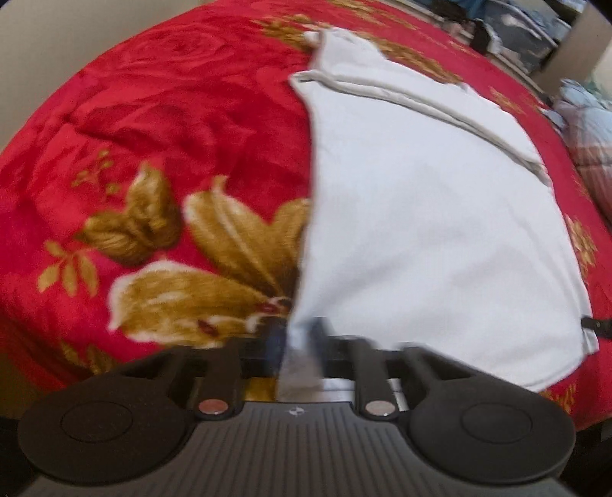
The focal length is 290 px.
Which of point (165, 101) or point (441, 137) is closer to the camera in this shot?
point (165, 101)

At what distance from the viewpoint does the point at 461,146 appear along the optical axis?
314 mm

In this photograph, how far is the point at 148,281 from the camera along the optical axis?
157mm

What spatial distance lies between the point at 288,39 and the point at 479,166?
0.363 metres

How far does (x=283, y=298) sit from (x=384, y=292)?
0.070 meters

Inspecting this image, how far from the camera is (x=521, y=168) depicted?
0.360m

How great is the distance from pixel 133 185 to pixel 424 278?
233mm

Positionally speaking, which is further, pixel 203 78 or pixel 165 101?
pixel 203 78

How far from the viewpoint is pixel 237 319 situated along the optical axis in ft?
0.538

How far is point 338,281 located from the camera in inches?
7.17

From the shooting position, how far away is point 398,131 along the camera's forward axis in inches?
11.24

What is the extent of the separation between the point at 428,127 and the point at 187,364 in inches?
14.32

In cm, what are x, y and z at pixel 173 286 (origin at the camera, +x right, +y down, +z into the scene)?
(-7.7, 1.9, 16.0)

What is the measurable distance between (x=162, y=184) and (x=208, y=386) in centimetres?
17.0

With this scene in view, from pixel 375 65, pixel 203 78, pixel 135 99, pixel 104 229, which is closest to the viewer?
pixel 104 229

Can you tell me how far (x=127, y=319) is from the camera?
14.3 centimetres

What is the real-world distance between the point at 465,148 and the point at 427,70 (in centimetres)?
33.0

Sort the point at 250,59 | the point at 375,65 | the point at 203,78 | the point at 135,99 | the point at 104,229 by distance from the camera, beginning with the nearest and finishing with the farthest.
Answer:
the point at 104,229 < the point at 135,99 < the point at 203,78 < the point at 250,59 < the point at 375,65

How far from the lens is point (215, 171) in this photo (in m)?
0.207

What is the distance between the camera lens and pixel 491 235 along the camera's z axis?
251 millimetres

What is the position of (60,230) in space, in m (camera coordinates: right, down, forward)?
(-0.171, -0.018, 0.150)

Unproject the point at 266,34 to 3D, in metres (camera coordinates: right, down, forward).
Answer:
(-0.056, -0.372, 0.371)

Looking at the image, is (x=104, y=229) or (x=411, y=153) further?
(x=411, y=153)
